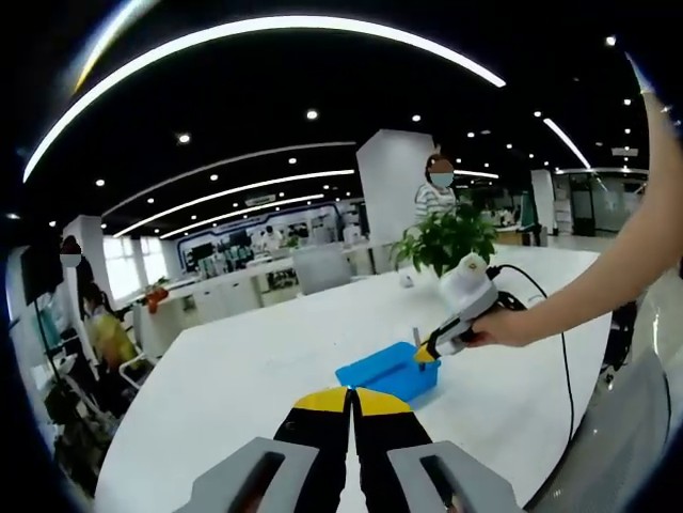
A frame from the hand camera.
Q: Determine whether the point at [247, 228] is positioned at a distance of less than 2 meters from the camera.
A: no
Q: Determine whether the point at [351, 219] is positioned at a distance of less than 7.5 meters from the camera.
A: yes
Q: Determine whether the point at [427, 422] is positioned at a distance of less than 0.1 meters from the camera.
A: no
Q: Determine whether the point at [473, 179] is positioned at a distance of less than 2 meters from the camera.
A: no
